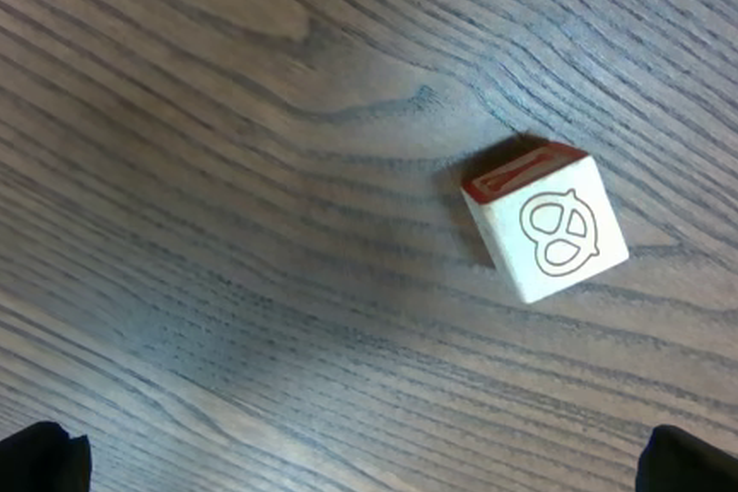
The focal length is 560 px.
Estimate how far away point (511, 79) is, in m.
0.158
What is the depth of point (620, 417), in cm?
19.2
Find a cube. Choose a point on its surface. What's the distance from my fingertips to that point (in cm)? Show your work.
Where the fingertips would meet: at (338, 457), depth ~ 9.5 cm
Cube: at (537, 200), depth ~ 13.8 cm
Ahead = object depth - fingertip depth = 13.8 - 9.5 = 4.3 cm
Right of the fingertips ~ 4.9 cm
Down from the fingertips ~ -4.9 cm
Total distance = sqrt(ahead**2 + right**2 + down**2) = sqrt(4.3**2 + 4.9**2 + (-4.9)**2) = 8.2 cm
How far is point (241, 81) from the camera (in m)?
0.159
